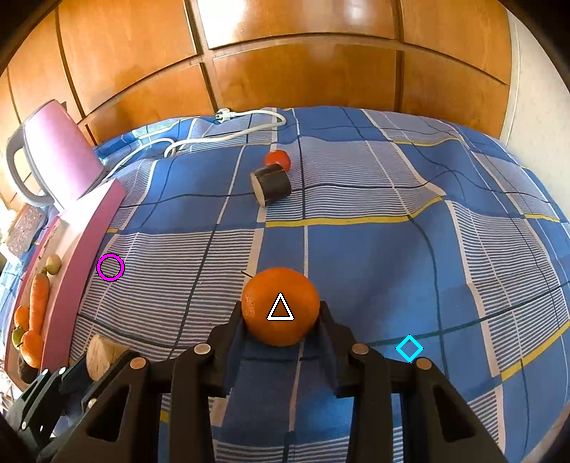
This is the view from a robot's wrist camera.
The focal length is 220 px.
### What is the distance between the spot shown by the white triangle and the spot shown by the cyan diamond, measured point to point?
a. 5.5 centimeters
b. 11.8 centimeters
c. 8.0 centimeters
c

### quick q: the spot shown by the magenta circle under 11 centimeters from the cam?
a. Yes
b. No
b

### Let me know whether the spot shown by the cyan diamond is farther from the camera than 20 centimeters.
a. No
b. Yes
a

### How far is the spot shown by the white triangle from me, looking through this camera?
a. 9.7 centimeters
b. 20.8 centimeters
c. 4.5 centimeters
a

